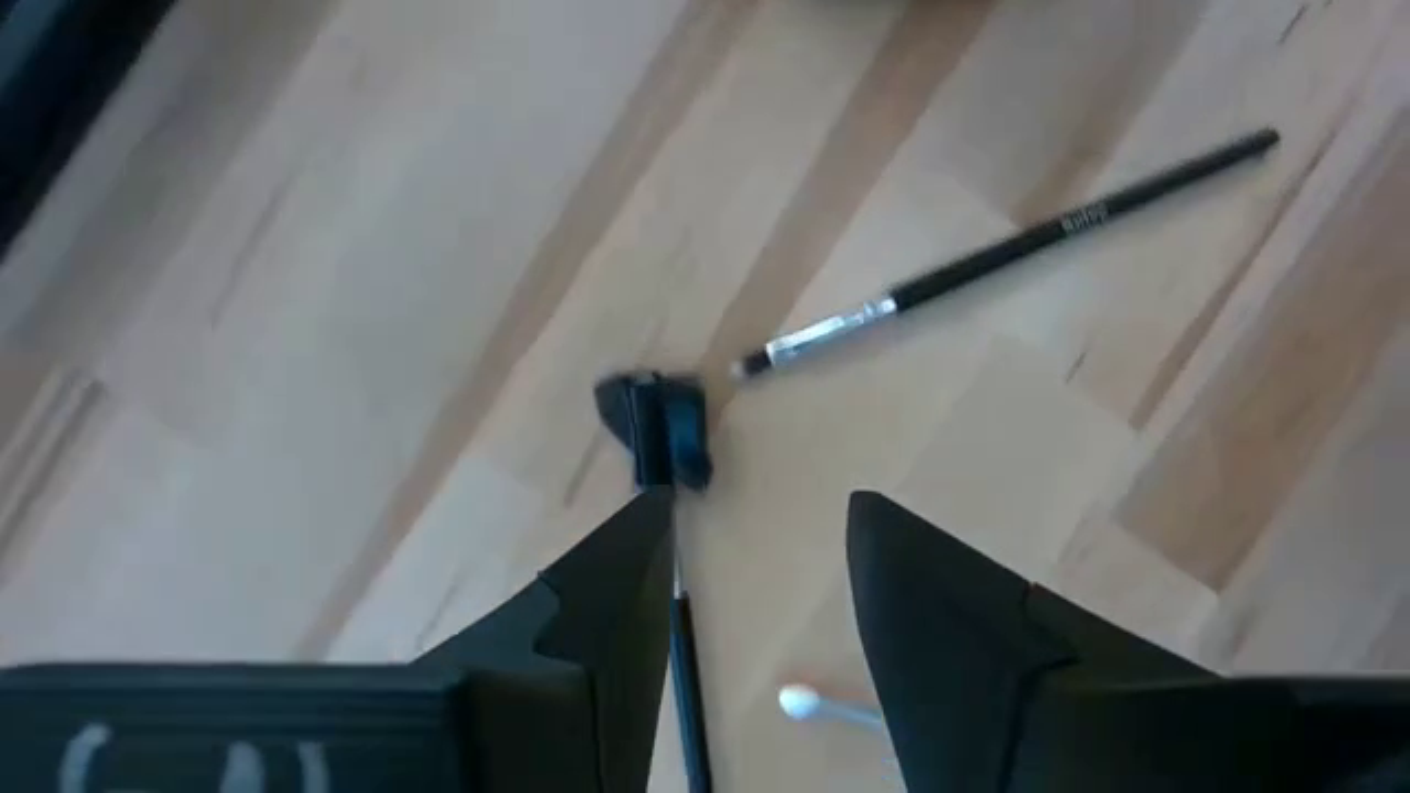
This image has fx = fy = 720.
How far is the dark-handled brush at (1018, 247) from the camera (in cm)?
17.2
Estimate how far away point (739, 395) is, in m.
0.158
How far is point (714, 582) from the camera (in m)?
0.160
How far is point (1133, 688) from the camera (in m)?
0.049
